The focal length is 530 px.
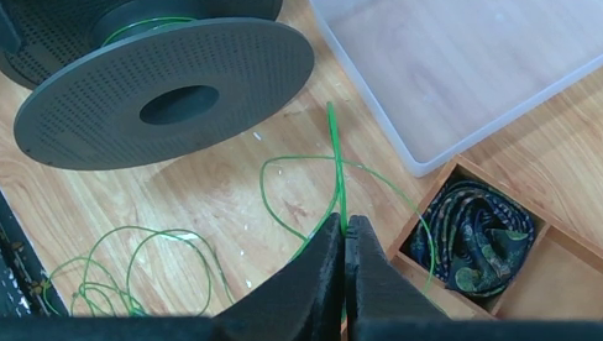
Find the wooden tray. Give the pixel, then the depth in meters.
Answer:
(575, 279), 0.409 meters

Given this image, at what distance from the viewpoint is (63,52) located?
352 mm

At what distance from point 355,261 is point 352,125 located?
362 mm

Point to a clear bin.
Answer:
(562, 64)

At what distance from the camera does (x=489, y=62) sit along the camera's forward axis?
45.3cm

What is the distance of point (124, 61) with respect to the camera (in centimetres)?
29.5

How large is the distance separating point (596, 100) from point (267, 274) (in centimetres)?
32.1

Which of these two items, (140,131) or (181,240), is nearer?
(140,131)

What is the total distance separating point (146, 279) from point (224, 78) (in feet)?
0.69

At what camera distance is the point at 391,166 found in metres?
0.45

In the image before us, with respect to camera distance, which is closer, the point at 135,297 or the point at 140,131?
the point at 140,131

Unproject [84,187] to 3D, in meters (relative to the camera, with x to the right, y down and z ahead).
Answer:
(-0.186, 0.014, 0.490)

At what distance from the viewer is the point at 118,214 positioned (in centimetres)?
48.1

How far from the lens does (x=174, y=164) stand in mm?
481

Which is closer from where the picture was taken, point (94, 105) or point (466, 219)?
point (94, 105)

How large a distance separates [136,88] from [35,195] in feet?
0.76

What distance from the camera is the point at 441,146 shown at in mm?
446

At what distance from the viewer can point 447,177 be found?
15.64 inches

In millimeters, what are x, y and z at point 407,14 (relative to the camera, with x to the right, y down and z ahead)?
(97, -142, 473)
